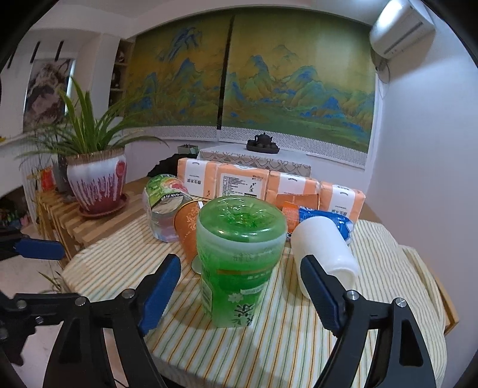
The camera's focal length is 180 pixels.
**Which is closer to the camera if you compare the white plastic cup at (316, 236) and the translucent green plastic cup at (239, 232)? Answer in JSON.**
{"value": "translucent green plastic cup"}

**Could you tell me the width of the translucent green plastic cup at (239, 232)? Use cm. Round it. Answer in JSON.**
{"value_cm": 5}

